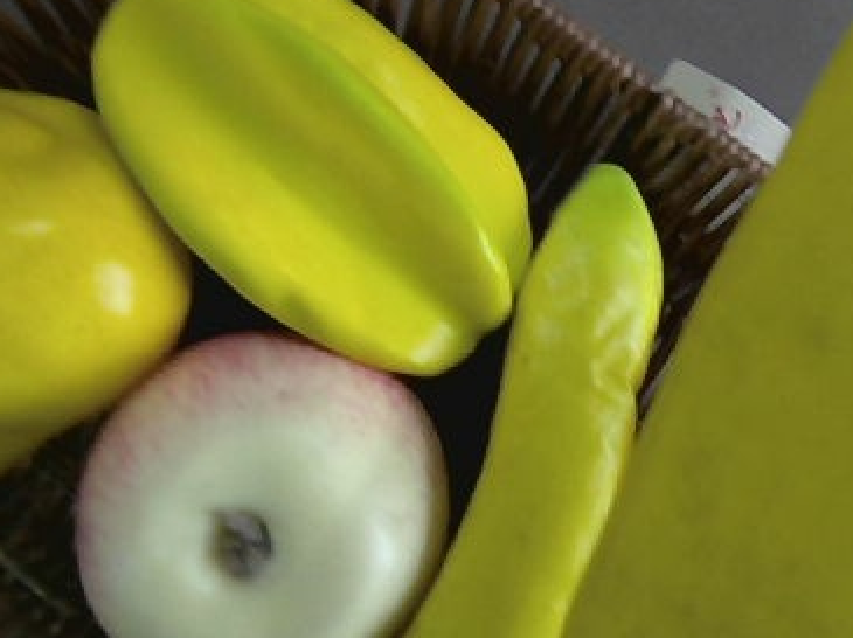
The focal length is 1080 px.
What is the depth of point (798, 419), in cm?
10.2
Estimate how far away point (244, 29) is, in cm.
21.3
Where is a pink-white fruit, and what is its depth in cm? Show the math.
Location: (262, 505)
Opposite edges: (90, 459), (424, 588)
Size in pixels = sqrt((424 - 90)^2 + (588 - 459)^2) = 358 px
Real size ≈ 7.2 cm
Distance from the camera = focal length * real size / size in pixels = 1080 * 7.2 / 358 = 21.7 cm
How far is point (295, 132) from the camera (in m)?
0.216
